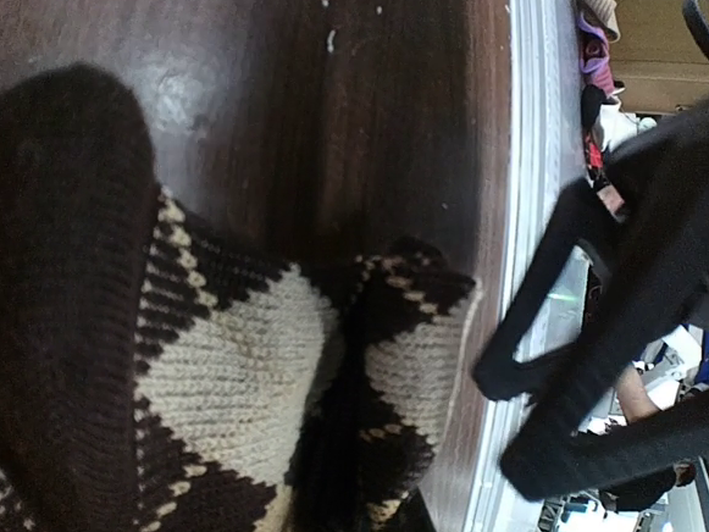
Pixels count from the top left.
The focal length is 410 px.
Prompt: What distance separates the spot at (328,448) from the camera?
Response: Its depth is about 7.3 cm.

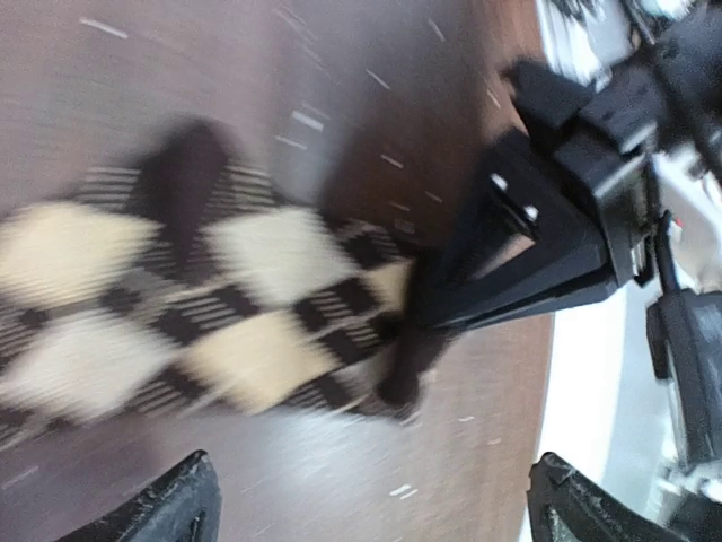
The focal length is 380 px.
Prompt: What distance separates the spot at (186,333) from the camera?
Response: Its depth is about 11.4 cm.

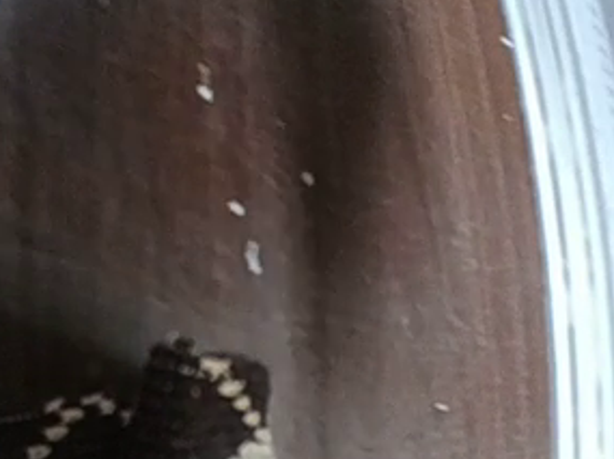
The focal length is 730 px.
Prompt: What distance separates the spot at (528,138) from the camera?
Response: Its depth is about 23.7 cm.

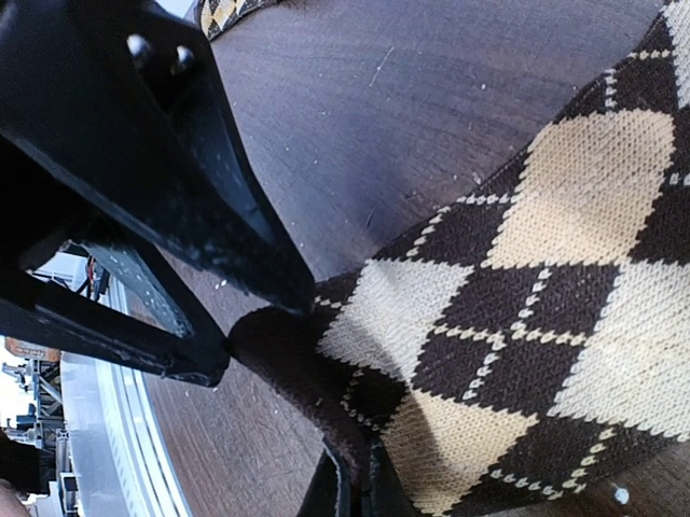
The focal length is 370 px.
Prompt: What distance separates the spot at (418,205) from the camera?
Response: Its depth is about 10.3 cm.

